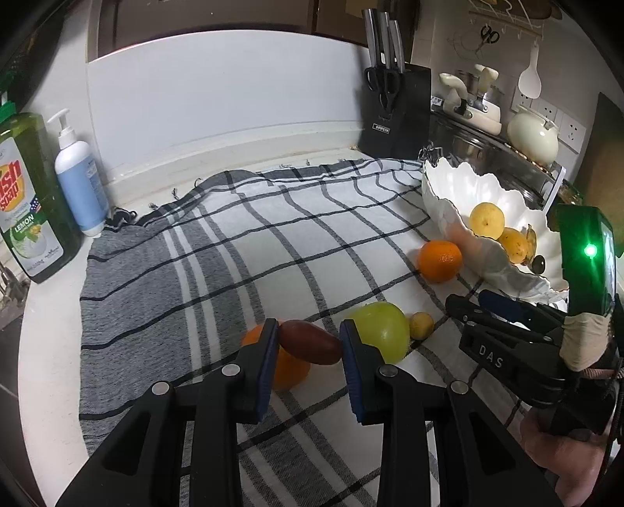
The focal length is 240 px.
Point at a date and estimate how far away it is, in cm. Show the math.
Pixel: (310, 342)
Endpoints: (299, 360), (317, 325)
Size in the image = √((317 - 299)² + (360 - 325)²) = 39 px
True size ≈ 1.9 cm
Depth = focal length × true size / size in the image = 240 × 1.9 / 39 = 11.7 cm
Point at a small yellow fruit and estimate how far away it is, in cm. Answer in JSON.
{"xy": [421, 326], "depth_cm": 17.1}
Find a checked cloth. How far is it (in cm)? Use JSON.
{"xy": [242, 250], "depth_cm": 23.8}
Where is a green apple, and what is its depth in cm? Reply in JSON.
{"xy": [380, 332], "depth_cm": 13.8}
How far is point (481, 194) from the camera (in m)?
0.334
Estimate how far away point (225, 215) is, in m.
0.278
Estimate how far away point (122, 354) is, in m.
0.141
